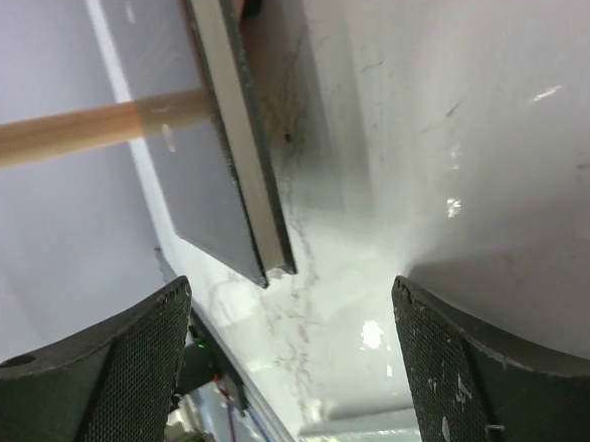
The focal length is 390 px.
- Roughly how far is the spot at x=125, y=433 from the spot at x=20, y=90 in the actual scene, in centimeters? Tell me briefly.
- It comes to 69 centimetres.
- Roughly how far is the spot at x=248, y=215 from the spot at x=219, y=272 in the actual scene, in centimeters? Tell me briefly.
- It comes to 27 centimetres.
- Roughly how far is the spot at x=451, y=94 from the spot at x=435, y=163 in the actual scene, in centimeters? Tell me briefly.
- It comes to 2 centimetres.
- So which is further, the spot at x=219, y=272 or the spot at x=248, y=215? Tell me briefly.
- The spot at x=219, y=272, it's more distant.
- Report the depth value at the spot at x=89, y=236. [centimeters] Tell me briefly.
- It's roughly 72 centimetres from the lens.
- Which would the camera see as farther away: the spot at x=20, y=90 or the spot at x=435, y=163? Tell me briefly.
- Farther: the spot at x=20, y=90
